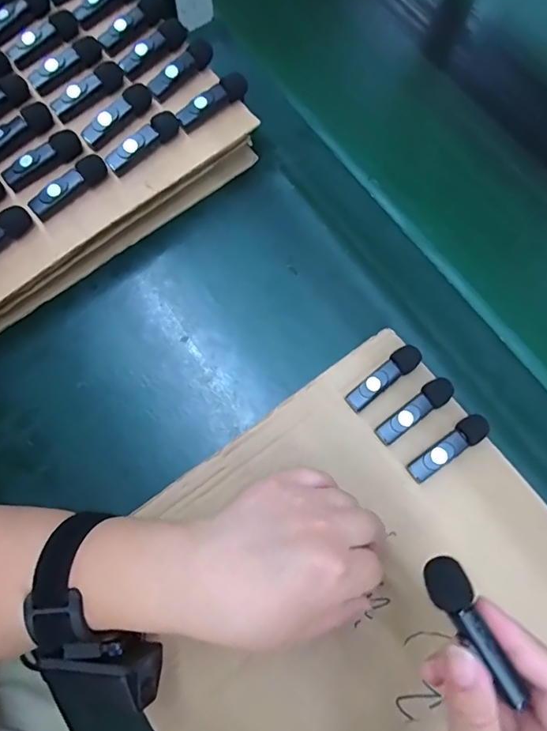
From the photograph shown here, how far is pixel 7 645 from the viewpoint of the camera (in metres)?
0.27

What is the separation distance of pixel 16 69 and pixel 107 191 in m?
0.13

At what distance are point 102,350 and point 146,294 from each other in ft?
0.19

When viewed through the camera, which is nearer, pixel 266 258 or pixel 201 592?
pixel 201 592

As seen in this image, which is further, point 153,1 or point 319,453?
point 153,1

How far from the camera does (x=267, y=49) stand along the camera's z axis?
1.491ft

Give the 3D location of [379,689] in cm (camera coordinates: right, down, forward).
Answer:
(6.9, 21.0, 29.7)

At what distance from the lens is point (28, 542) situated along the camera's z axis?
280 millimetres

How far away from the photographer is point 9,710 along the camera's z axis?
1.120ft

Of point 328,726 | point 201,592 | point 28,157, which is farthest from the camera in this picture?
point 28,157

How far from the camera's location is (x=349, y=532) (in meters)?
0.25

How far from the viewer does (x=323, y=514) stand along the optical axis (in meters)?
0.25

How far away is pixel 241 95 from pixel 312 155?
81mm

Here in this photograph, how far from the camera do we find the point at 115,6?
15.24 inches

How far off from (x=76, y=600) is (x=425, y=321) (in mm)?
301

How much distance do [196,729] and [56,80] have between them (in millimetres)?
494

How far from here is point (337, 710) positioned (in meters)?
0.30

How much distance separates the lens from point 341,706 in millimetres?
299

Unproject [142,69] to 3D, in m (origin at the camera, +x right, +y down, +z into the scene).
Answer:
(-0.109, -0.246, 0.372)

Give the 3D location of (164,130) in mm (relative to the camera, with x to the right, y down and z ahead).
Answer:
(-86, -185, 353)

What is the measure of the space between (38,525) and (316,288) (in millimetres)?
259

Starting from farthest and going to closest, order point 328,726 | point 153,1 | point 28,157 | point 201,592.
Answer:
1. point 153,1
2. point 28,157
3. point 328,726
4. point 201,592

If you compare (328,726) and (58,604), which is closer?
(58,604)
